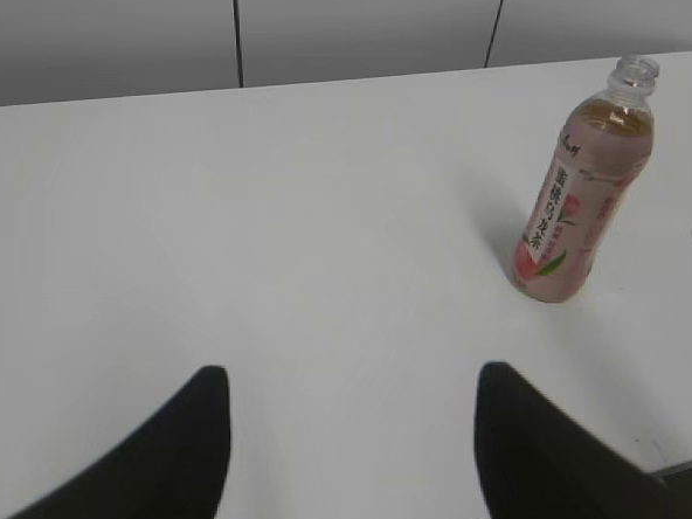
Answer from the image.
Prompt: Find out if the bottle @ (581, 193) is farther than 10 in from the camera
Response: Yes.

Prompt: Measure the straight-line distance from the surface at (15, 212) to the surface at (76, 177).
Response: I'd say 2.6 in.

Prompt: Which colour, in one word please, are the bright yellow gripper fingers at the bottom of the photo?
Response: Black

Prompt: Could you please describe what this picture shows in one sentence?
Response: A bottle of pinkish drink with a peach-pink label stands toward the right side of a plain white surface, with two dark gripper fingers reaching in from the bottom edge and grey panels behind.

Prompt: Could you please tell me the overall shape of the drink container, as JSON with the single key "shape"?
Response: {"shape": "cylindrical"}

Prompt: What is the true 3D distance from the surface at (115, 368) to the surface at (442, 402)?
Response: About 9.4 in.

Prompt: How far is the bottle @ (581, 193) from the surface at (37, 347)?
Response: I'd say 16.4 in.

